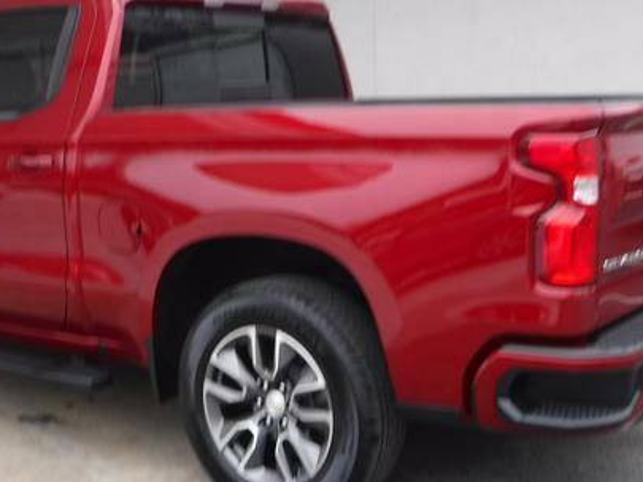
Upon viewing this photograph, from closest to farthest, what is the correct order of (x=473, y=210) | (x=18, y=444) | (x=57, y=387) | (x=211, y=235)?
1. (x=473, y=210)
2. (x=211, y=235)
3. (x=18, y=444)
4. (x=57, y=387)

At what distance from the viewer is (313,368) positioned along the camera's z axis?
140 inches

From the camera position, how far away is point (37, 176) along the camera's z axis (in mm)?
4205

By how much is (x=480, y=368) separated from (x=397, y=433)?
1.49ft

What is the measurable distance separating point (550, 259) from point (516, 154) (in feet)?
1.03

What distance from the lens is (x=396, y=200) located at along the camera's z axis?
3.28m

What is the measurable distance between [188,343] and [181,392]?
19cm

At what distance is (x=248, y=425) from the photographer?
12.2 ft

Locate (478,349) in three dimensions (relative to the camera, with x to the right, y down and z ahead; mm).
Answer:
(471, 326, 3221)

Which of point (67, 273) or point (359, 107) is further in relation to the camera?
point (67, 273)

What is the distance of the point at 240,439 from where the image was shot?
3.81 m

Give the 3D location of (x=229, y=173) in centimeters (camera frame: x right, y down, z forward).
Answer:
(-32, -23, 364)

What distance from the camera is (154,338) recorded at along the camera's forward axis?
3.99 m

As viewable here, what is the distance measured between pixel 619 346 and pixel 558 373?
21 centimetres

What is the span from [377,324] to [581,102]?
3.12 feet

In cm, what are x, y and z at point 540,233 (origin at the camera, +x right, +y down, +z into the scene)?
(62, -2, 305)

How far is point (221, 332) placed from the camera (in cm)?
373

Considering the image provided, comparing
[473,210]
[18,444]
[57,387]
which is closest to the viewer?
[473,210]

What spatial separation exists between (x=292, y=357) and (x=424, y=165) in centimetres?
85

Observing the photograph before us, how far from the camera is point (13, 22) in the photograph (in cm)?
452

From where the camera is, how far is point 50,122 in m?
4.18

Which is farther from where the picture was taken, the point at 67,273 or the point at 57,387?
the point at 57,387

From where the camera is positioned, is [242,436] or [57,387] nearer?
[242,436]
